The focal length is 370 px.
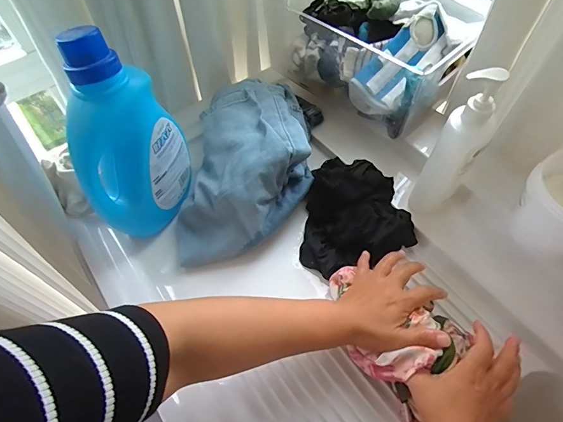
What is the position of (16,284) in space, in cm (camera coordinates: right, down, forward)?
(-43.7, 12.1, 59.4)

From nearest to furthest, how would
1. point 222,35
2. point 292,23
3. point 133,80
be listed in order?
point 133,80, point 222,35, point 292,23

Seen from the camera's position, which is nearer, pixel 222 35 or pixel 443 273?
pixel 443 273

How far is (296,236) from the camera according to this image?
59.5 cm

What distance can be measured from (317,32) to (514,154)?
0.399 meters

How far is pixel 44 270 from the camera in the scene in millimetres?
622

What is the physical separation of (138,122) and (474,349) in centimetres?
48.4

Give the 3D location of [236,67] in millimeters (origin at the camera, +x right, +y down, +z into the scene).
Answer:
(-93, -300, 765)

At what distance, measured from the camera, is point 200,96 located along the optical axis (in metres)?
0.770

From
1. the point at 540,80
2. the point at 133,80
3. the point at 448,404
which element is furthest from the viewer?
the point at 540,80

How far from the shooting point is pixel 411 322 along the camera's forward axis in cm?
43.8

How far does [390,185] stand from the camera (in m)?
0.589

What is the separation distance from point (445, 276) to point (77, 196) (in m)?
0.600

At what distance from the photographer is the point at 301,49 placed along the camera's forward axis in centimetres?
69.2

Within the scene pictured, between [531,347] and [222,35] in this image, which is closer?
[531,347]

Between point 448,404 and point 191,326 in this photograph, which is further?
point 448,404

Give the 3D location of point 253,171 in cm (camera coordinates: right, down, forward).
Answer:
(-3.9, -5.5, 50.9)

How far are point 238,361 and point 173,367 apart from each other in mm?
68

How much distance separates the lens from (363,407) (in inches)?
17.74

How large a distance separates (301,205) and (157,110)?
0.266 m

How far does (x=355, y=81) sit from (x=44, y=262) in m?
0.612

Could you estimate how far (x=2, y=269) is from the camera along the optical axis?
0.573 m

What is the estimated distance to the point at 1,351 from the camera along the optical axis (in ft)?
0.790
